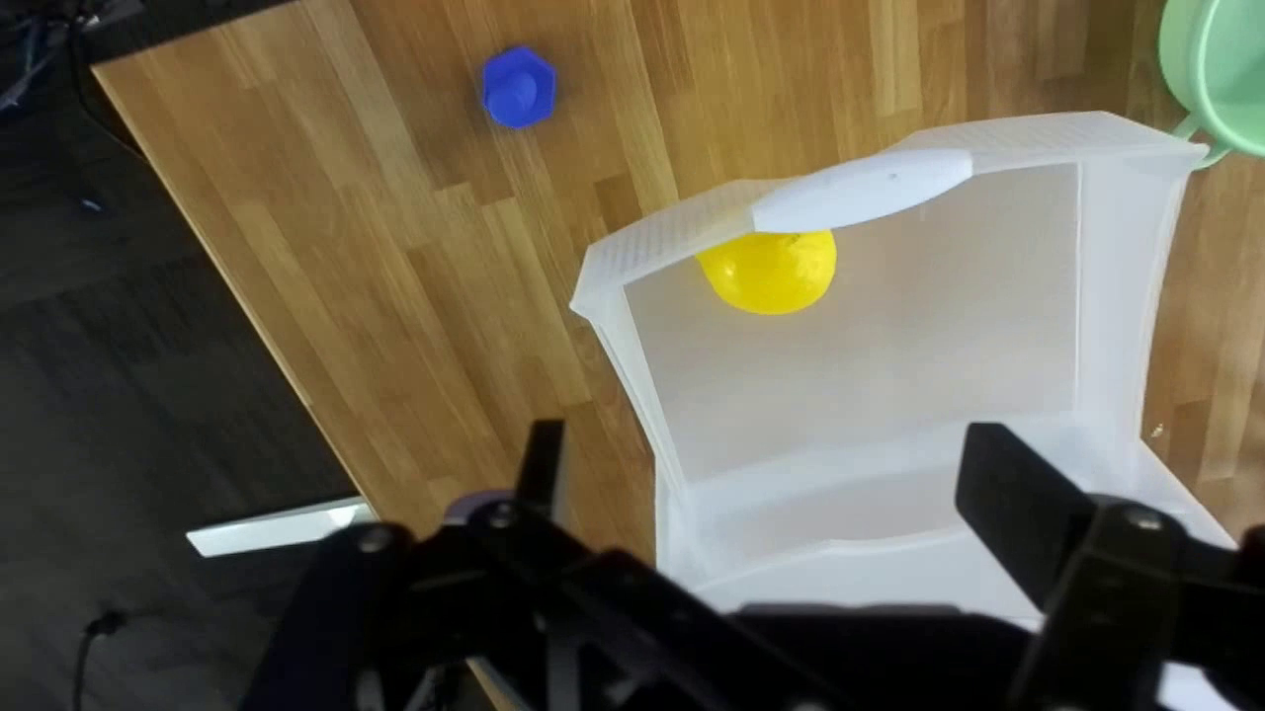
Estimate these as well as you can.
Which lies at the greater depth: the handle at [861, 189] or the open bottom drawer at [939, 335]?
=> the open bottom drawer
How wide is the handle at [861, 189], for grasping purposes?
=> about 2.4cm
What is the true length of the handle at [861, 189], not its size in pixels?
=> about 8.6cm
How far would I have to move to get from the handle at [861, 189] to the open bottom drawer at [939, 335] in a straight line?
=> about 14.6cm
